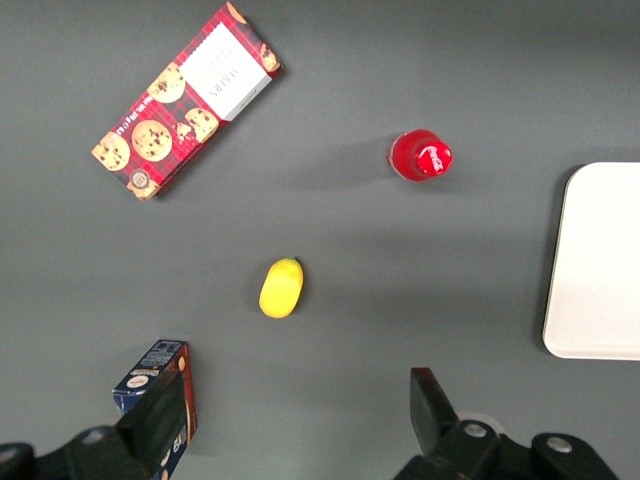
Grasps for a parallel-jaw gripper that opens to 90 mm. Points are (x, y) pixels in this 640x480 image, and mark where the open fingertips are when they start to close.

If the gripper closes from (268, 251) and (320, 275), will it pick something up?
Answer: No

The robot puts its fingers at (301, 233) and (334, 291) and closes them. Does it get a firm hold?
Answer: No

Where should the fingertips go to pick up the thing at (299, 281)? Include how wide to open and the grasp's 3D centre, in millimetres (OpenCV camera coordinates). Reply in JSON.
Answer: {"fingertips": [[259, 277], [307, 294]], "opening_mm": 68, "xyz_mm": [-53, 54, 518]}

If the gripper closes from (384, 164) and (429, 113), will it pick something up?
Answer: No

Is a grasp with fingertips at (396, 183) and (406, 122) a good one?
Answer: No

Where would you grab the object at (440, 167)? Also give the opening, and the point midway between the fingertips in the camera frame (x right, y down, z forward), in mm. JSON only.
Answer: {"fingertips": [[412, 186], [425, 124]], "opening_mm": 53, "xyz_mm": [84, -78, 338]}

